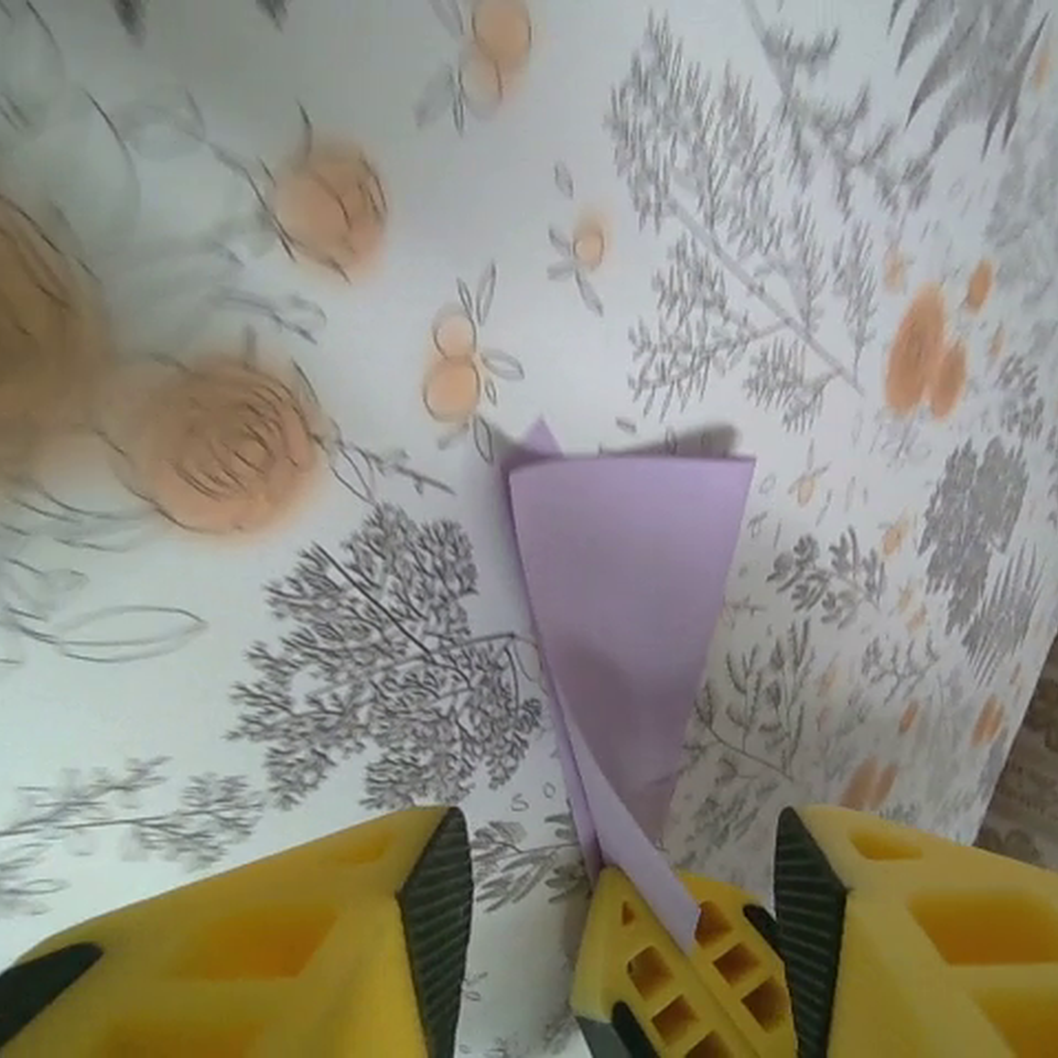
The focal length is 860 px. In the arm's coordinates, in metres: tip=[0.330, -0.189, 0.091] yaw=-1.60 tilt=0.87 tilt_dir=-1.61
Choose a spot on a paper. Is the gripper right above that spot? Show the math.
Paper: at (631, 574)
Where the gripper would land: (252, 608)
Offset right in the picture ≈ 0.093 m
Offset up in the picture ≈ -0.031 m (measured in the arm's xy plane; from this camera angle, the point appears above the landing spot)
Picture right, in the arm's axes = (cos(yaw), sin(yaw)) = (cos(-1.60), sin(-1.60)) = (-0.029, -1.000)
Picture up, in the arm's axes = (-sin(yaw), cos(yaw)) = (1.000, -0.029)
Move = offset right × picture right + offset up × picture up = 0.093 × (-0.029, -1.000) + (-0.031) × (1.000, -0.029) = (-0.034, -0.092) m
Goal = tip + move = (0.330, -0.189) + (-0.034, -0.092) = (0.296, -0.281) m
Distance to move = √((-0.034)² + (-0.092)²) = 0.098 m
Lined up (within 0.02 m)? 0.098 ≥ 0.02, so no
